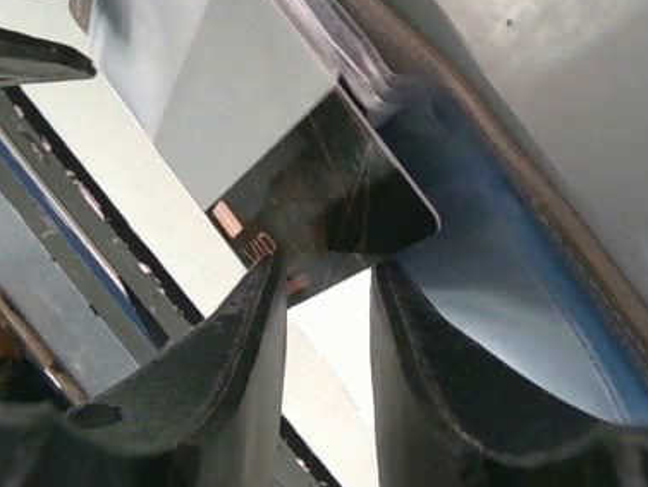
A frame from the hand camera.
<question>Which sits closer to the camera, point <308, 203> or point <361, 343>, in this frame? Tell me briefly.</question>
<answer>For point <308, 203> versus point <361, 343>, closer to the camera is point <308, 203>.</answer>
<question>Quick one: depth of the black VIP card at <322, 202>? In inches, please. Tell me briefly.</question>
<answer>The black VIP card at <322, 202> lies at roughly 5.5 inches from the camera.</answer>
<question>Which is nearest the camera out of point <418, 379> and point <289, 81>? Tell me briefly.</question>
<answer>Of point <418, 379> and point <289, 81>, the shallower in depth is point <418, 379>.</answer>
<question>Point <451, 246> — depth? In inches, please. Tell me briefly.</question>
<answer>The camera sees point <451, 246> at a depth of 5.0 inches.</answer>
<question>Please tell me the depth of point <521, 293> as seen from the camera. In inches, please. Tell me briefly.</question>
<answer>Point <521, 293> sits 4.8 inches from the camera.</answer>
